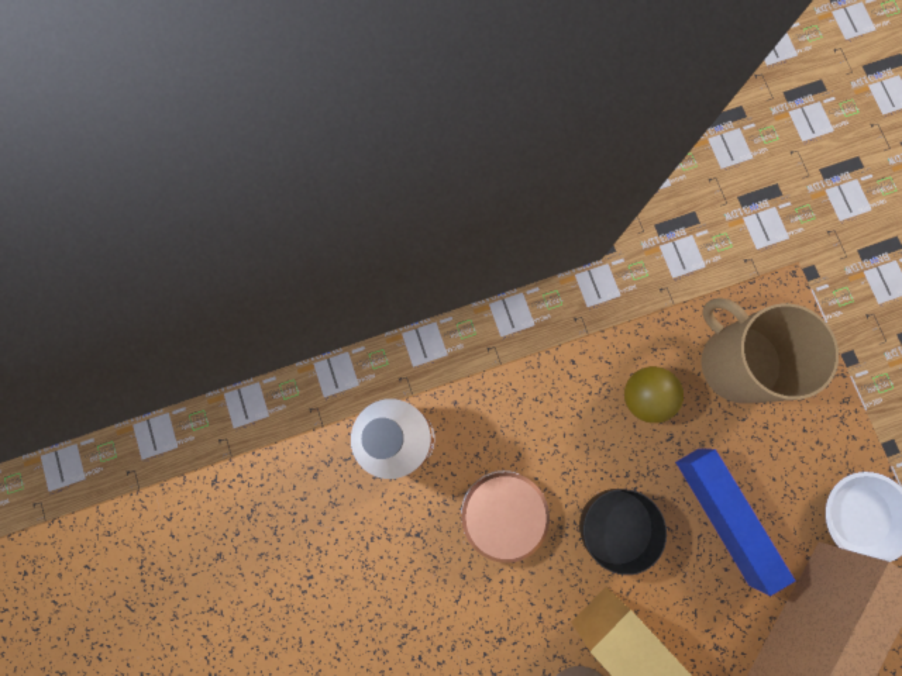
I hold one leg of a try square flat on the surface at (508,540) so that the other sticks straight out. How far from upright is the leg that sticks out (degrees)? 0
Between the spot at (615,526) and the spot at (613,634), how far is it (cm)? 11.5
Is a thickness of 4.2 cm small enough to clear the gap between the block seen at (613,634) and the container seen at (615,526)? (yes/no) no
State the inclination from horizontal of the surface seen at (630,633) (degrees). 0
